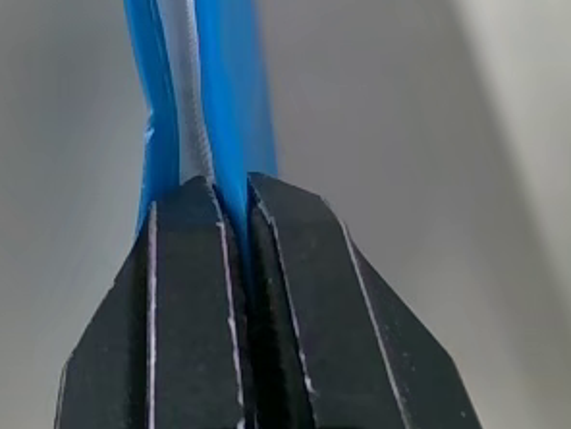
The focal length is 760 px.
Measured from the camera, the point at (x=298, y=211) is 8cm away.
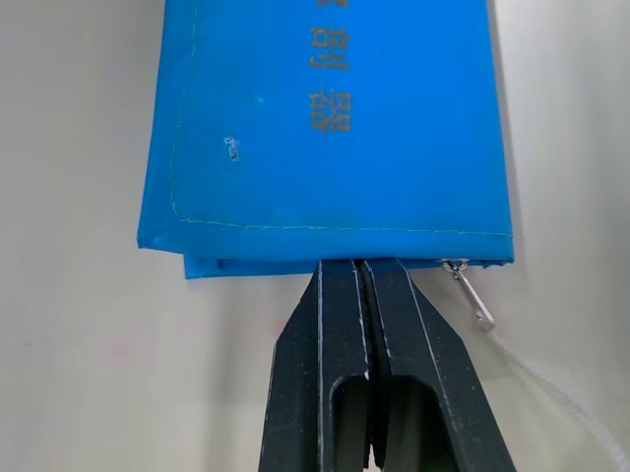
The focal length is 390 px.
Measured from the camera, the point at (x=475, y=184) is 10cm away.
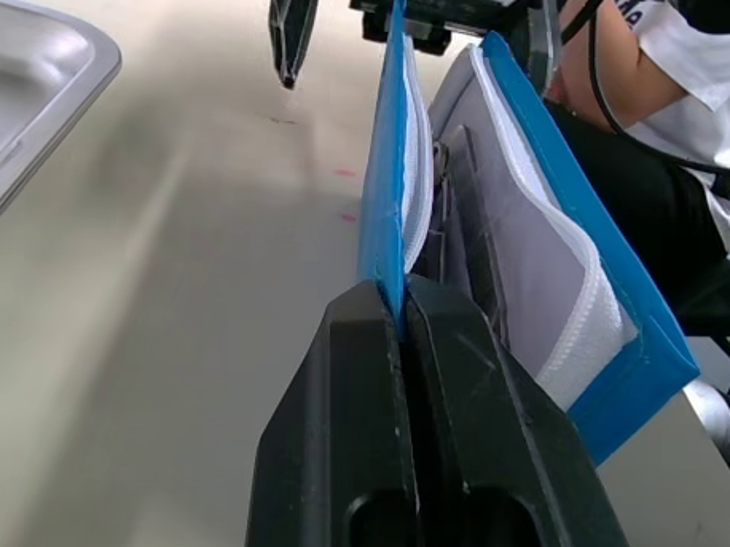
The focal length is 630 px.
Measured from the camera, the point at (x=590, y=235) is 12cm away.
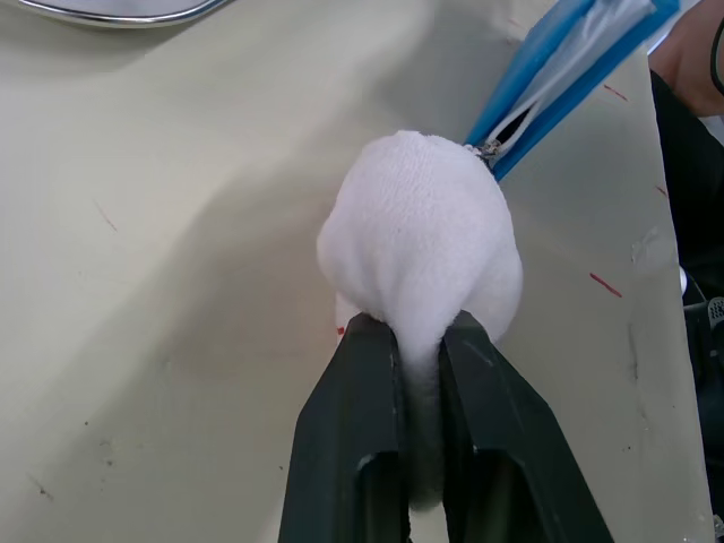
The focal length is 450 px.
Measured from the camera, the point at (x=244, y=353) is 11cm away.
